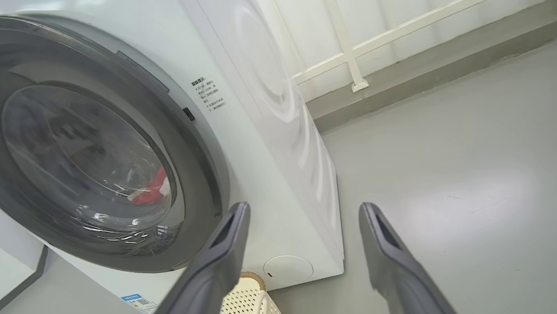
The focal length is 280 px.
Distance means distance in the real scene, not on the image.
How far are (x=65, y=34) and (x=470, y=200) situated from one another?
0.80m

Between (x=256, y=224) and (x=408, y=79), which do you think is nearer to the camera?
(x=256, y=224)

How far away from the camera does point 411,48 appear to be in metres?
1.36

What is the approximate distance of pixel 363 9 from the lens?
4.151 ft

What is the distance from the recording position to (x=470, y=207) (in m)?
0.61

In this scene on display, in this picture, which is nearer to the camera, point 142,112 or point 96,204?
point 142,112

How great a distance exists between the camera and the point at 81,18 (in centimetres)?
38.1

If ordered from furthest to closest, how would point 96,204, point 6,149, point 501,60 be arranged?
point 501,60
point 96,204
point 6,149

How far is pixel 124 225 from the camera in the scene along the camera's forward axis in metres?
0.60

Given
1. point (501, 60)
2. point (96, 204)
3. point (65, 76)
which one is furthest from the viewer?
point (501, 60)

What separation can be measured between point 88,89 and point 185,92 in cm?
12.5

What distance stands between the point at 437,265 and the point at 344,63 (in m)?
1.10

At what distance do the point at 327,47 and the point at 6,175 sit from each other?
1.22 meters

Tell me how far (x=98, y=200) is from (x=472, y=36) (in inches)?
60.55

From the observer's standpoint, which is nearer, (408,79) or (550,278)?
(550,278)

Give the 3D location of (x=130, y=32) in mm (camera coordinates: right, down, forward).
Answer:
(-192, -160, 385)

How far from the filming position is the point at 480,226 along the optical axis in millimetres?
561

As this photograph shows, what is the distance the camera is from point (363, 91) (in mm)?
1306

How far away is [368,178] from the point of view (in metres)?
0.89

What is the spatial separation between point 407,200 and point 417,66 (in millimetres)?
773

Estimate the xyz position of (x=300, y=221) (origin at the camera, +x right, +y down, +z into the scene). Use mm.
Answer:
(42, 126, 524)

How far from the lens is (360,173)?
0.93 meters

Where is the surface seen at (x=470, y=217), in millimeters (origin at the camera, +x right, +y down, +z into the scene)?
(439, 138, 592)
